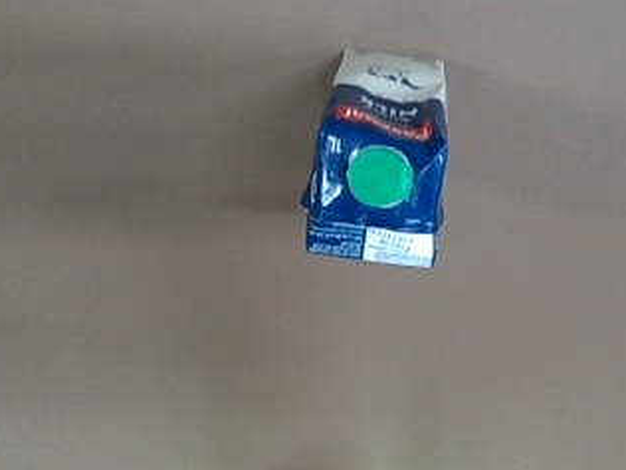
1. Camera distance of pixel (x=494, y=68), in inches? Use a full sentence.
The range from the camera to pixel (x=494, y=68) is 22.4 in.
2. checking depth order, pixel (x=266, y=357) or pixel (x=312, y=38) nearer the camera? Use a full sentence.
Looking at pixel (x=266, y=357) and pixel (x=312, y=38), what sits nearer the lens is pixel (x=312, y=38).
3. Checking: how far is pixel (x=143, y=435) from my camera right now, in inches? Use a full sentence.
Pixel (x=143, y=435) lies at roughly 28.7 in from the camera.
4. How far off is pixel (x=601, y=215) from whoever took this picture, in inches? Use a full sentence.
Relative to the camera, pixel (x=601, y=215) sits at a depth of 23.8 in.
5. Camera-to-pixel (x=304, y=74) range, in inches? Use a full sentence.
The range from the camera to pixel (x=304, y=74) is 23.0 in.
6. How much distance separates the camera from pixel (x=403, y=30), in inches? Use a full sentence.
Pixel (x=403, y=30) is at a depth of 22.3 in.
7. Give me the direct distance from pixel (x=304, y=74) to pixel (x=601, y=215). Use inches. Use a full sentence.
The vector from pixel (x=304, y=74) to pixel (x=601, y=215) has a length of 10.3 in.
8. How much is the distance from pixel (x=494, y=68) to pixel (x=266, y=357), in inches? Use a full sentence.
The vector from pixel (x=494, y=68) to pixel (x=266, y=357) has a length of 12.4 in.
